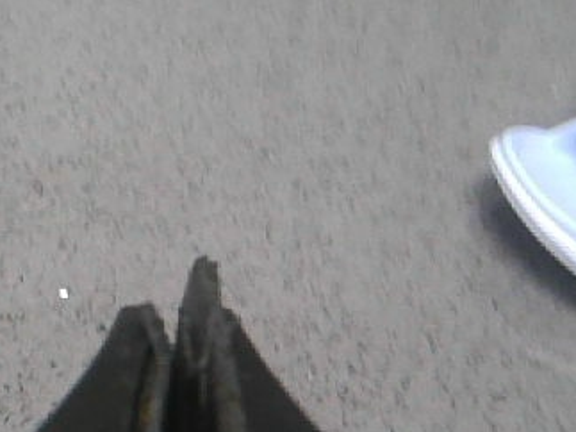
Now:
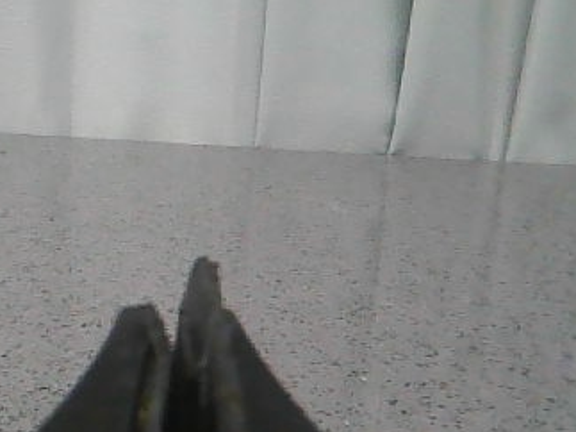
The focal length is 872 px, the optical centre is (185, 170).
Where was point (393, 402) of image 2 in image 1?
[296, 184]
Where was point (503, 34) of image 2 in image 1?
out of view
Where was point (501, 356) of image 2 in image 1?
[403, 126]
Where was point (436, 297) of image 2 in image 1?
[351, 56]
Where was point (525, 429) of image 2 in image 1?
[411, 208]
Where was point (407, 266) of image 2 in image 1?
[328, 18]
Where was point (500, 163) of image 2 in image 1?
out of view
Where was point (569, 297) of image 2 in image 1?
[478, 49]
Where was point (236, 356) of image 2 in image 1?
on the gripper
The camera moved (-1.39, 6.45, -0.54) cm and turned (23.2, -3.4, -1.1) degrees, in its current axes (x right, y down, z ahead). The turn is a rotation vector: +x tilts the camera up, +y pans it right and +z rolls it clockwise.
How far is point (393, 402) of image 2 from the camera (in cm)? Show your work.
Match in image 1: (296, 184)
Lens distortion: small
With the camera's turn undone = (296, 184) rotated by (-23.2, 3.4, 1.1) degrees = (359, 566)
Disparity in y = 566 - 402 = 164 px
Pixels from centre = 566 - 170 = 396 px
Depth = (focal length · move down - pixels from centre · move ahead) / disparity = (872 · 6.45 - 396 · (-0.54)) / 164 = (5624.4 - (-213.84)) / 164 = 5838.24 / 164 = 35.6 cm
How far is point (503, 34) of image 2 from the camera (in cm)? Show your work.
Match in image 1: out of view, so can't triangulate
Depth ≈ 74.3 cm
